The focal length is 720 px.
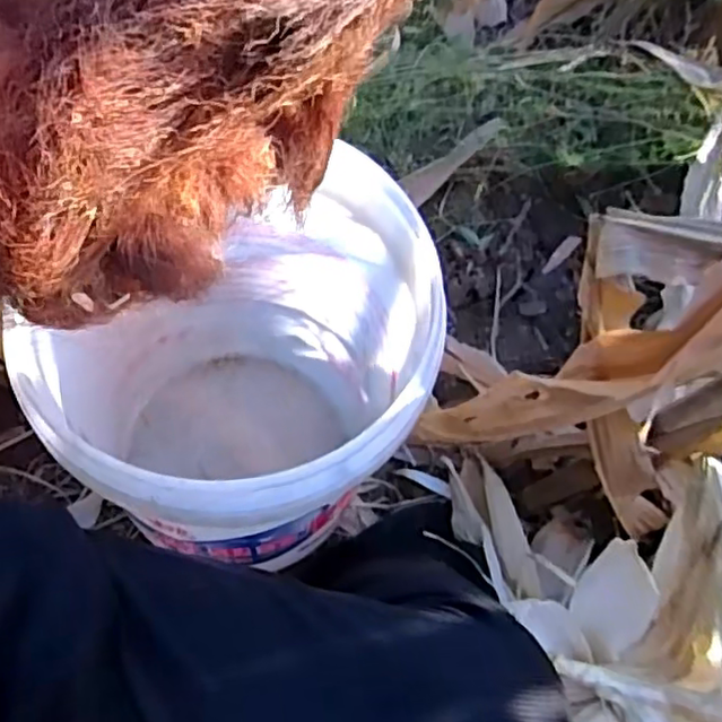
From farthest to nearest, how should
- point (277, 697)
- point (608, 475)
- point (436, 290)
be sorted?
1. point (608, 475)
2. point (436, 290)
3. point (277, 697)

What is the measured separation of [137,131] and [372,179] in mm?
292

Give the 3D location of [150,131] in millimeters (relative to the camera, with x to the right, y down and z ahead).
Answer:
(-89, -96, 290)

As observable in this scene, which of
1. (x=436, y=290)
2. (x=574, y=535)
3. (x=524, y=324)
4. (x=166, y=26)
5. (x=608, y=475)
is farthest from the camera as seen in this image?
(x=524, y=324)

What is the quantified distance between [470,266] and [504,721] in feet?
2.211

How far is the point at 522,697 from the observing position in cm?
34.0

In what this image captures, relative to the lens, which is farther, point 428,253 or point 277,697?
point 428,253

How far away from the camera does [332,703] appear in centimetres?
32.8

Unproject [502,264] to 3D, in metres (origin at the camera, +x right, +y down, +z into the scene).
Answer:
(0.171, -0.122, 0.957)

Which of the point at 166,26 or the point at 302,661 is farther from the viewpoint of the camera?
the point at 302,661

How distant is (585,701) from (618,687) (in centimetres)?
2.9

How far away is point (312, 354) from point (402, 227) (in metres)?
0.301

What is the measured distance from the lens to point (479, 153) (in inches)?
37.79

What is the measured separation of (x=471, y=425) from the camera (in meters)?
0.611

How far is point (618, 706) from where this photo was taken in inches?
23.71

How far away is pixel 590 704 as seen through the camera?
1.988 ft

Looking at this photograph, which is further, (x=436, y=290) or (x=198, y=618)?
(x=436, y=290)

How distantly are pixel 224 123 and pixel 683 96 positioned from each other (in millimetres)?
591

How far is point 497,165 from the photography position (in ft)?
3.173

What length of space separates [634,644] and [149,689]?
45.4 centimetres

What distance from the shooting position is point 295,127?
40.6cm

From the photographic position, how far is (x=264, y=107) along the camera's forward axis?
1.064 ft

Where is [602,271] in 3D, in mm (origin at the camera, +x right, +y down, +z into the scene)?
(135, -52, 445)
